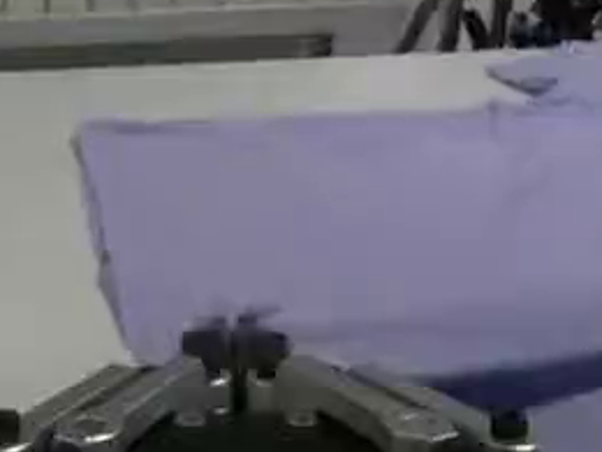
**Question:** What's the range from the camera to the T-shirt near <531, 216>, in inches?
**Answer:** 17.0 inches

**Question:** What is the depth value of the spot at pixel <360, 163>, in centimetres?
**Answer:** 47.1 centimetres

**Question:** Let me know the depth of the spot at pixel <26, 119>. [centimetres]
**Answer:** 49.3 centimetres

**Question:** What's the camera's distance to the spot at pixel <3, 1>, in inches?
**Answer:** 38.3 inches

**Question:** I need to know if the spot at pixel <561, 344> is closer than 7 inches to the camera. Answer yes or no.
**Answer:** no

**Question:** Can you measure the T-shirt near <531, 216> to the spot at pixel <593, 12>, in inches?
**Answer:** 38.3 inches

